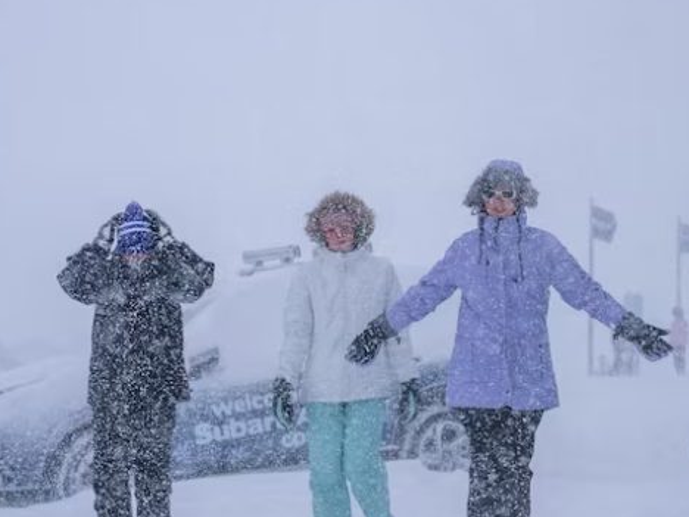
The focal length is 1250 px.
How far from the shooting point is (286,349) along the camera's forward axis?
586 cm

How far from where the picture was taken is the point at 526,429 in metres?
5.40

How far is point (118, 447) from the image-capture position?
18.8 feet

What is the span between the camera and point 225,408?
27.5 ft

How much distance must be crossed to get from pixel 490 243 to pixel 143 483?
1.89 m

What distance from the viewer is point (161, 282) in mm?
5809

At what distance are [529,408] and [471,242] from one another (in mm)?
789

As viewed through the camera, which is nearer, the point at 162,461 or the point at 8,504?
the point at 162,461

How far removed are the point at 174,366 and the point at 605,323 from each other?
1.98 metres

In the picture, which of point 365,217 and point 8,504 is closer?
point 365,217

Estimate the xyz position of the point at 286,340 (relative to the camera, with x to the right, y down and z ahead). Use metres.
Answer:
(-0.27, 0.39, 5.92)

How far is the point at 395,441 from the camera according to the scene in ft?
28.8

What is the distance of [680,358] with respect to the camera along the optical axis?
28772 millimetres

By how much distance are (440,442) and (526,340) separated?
140 inches

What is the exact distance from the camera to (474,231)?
5.61 metres

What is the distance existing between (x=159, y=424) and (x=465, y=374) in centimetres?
143

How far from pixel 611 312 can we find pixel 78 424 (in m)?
4.22

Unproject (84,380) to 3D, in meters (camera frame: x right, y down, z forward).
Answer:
(-1.75, 0.83, 8.64)

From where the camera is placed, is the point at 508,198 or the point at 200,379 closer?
the point at 508,198

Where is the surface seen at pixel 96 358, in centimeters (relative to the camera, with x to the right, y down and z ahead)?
(-112, 46, 580)

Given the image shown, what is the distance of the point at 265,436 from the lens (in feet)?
27.7
